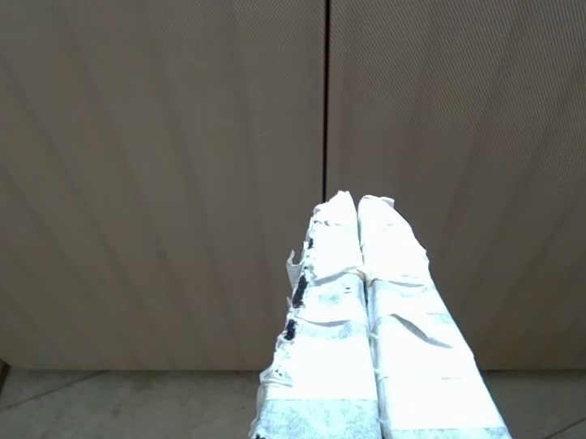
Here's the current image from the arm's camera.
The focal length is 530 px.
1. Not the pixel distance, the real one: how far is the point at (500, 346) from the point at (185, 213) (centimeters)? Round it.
42
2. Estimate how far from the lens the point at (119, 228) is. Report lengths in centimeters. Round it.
44
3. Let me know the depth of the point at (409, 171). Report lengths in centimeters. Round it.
37
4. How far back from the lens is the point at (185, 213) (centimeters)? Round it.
42
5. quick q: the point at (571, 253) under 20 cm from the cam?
No
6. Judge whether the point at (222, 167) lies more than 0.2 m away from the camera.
Yes
